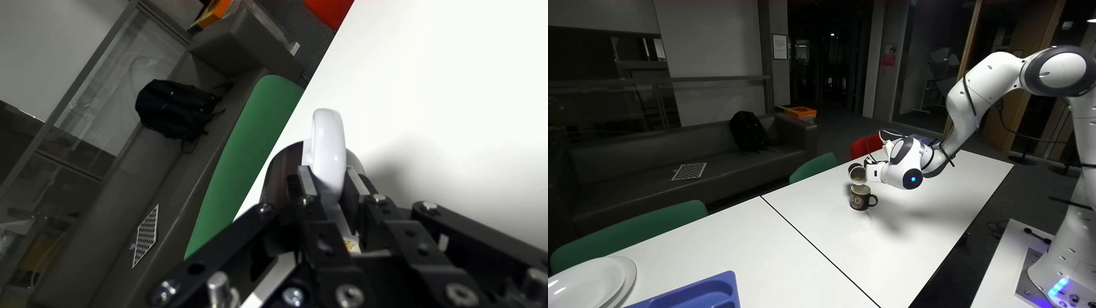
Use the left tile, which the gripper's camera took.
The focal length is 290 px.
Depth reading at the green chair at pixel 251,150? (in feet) around 2.1 feet
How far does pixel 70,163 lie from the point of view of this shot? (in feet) around 6.9 feet
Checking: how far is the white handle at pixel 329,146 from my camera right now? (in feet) around 0.5 feet
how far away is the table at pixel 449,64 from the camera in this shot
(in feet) around 1.2 feet
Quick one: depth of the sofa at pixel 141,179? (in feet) around 5.9 feet
